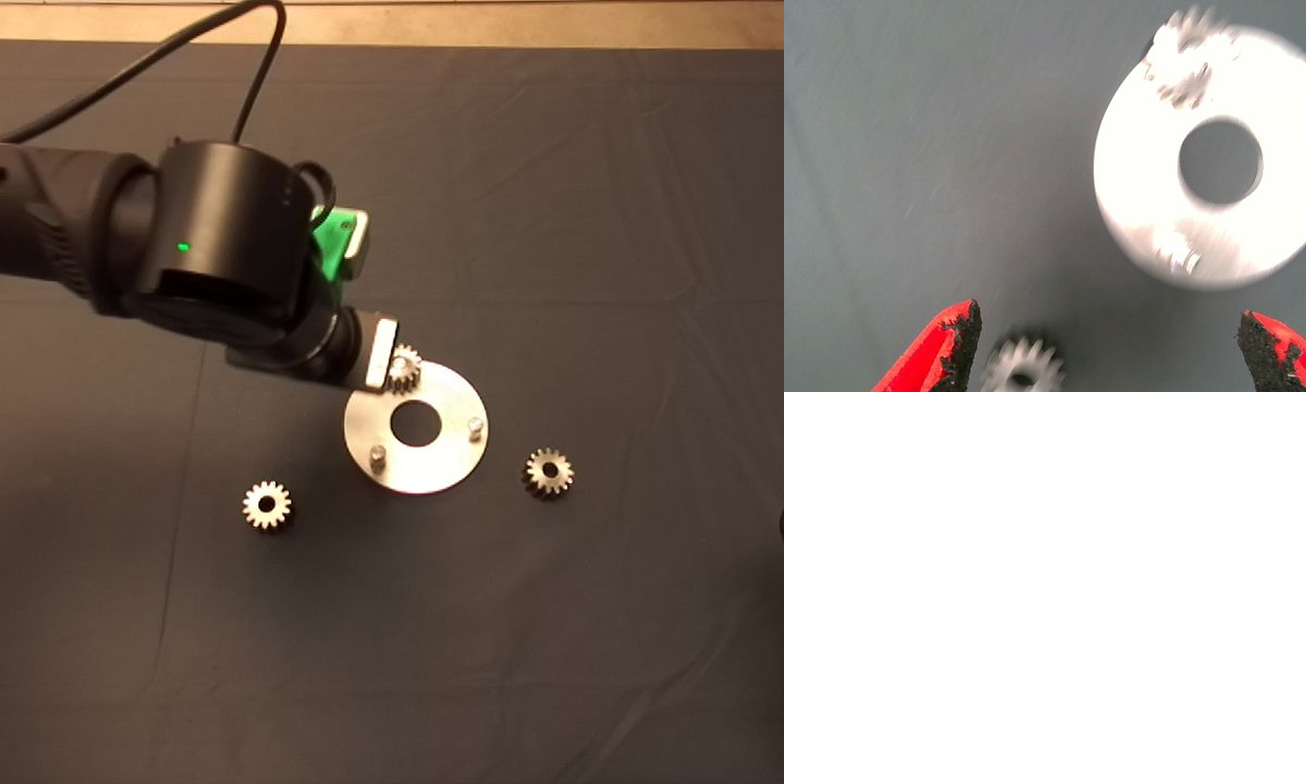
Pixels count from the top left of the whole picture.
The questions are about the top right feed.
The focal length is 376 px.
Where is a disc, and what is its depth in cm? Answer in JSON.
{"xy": [1136, 194], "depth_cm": 20.2}
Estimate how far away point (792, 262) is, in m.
0.202
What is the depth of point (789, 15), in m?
0.181
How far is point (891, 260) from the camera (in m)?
0.204
